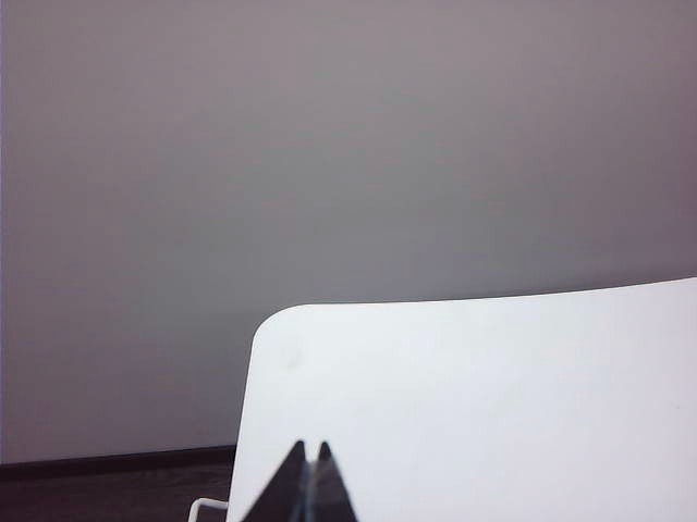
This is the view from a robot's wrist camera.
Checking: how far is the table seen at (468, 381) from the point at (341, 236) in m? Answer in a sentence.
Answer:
The distance is about 0.448 metres.
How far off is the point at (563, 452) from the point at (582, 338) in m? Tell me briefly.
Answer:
approx 0.125 metres
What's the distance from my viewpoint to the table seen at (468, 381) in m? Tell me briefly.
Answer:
Close to 0.395 metres.
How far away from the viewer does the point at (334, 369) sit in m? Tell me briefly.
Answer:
0.416 metres, roughly.
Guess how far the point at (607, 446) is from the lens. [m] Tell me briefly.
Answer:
0.337 metres or so.
